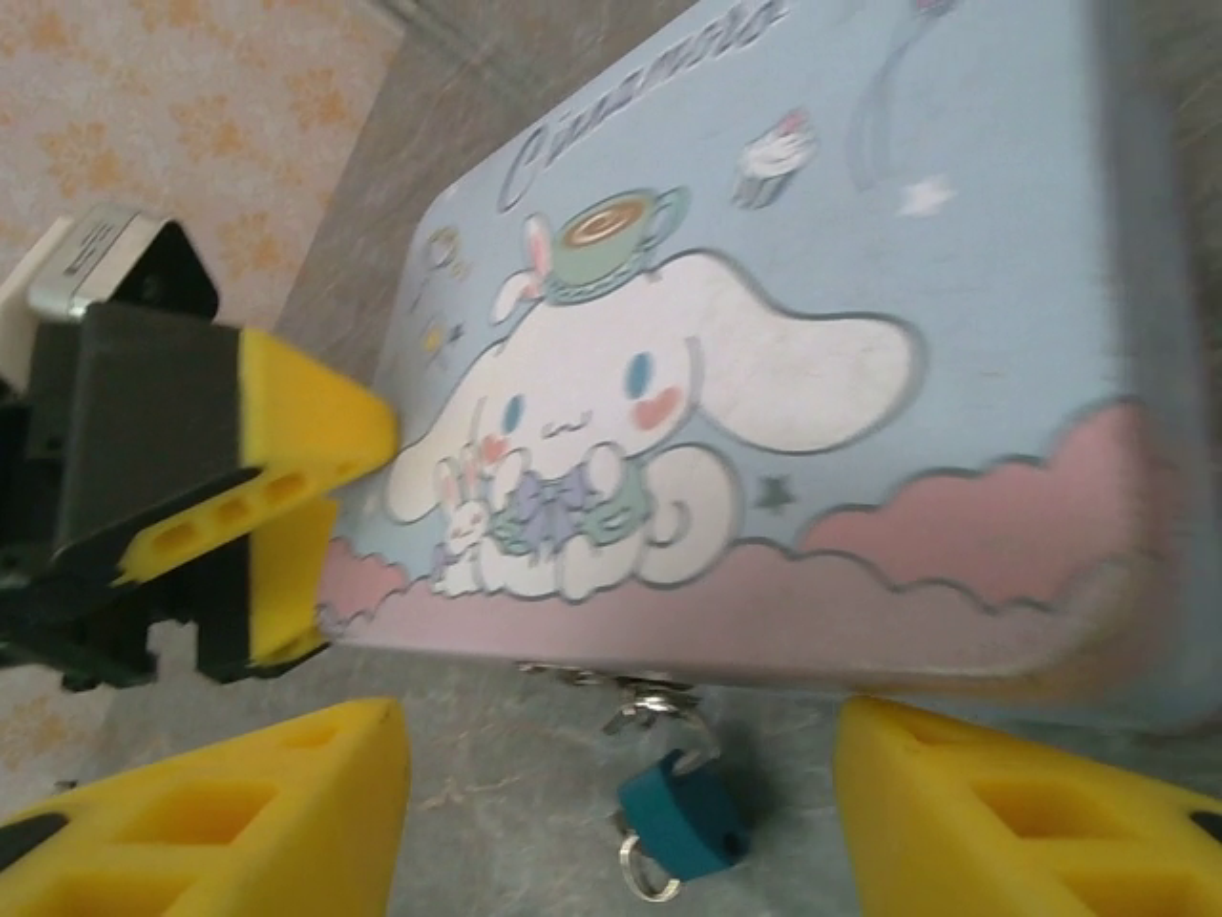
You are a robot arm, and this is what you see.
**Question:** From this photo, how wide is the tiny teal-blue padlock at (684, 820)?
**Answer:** 22 mm

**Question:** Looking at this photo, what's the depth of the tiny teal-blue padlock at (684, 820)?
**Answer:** 150 mm

